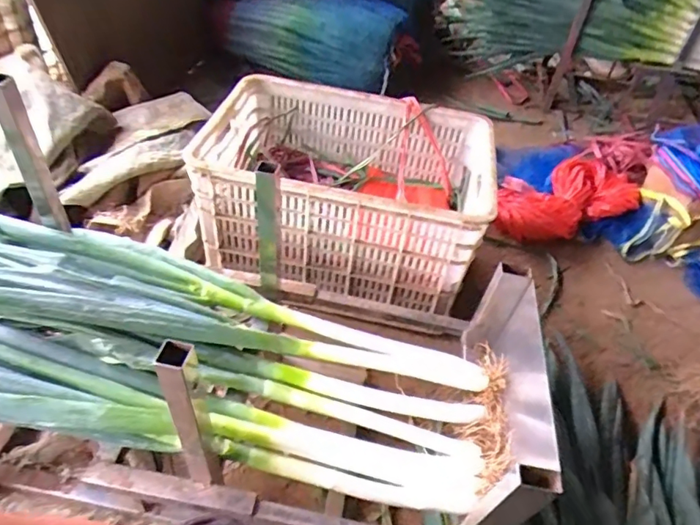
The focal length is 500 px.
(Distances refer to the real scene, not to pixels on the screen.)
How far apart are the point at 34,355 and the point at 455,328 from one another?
56.5 cm

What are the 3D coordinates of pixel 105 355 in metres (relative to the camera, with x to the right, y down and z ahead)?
(-0.288, 0.109, 0.593)

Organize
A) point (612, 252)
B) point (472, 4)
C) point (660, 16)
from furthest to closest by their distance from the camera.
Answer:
point (472, 4) → point (660, 16) → point (612, 252)

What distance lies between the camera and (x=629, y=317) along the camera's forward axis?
106.1 centimetres

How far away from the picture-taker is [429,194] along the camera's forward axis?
109.0 centimetres

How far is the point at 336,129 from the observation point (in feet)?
3.428

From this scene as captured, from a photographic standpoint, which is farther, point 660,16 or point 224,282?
point 660,16

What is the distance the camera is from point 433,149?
1049 millimetres

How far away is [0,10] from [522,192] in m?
1.422

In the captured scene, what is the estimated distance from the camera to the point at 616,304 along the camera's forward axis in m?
1.086

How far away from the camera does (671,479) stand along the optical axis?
2.488 ft

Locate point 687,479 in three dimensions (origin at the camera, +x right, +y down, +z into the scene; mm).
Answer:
(516, 331, 768)

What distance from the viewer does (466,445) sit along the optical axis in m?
0.629

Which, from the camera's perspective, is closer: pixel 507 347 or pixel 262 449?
pixel 262 449

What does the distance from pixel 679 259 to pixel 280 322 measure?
3.189ft

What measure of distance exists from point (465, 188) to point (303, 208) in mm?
371

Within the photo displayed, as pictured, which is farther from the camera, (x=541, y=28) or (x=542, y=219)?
(x=541, y=28)

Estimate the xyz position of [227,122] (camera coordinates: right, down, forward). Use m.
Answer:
(-0.228, -0.260, 0.936)

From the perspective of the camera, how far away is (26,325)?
0.610 metres

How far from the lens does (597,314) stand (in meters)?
1.062

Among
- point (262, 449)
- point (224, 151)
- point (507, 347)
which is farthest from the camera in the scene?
point (224, 151)

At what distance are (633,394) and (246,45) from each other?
4.379 ft

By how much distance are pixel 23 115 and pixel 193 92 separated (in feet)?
3.107
